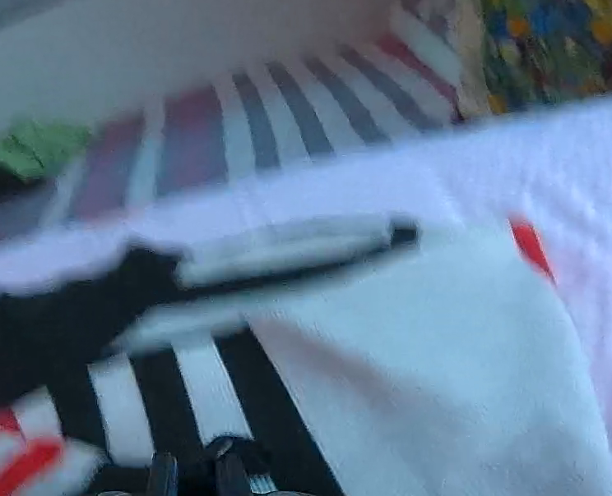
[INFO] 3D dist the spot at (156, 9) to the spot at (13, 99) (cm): 47.6
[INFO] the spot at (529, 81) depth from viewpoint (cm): 108.9
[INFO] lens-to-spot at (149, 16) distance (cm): 155.3
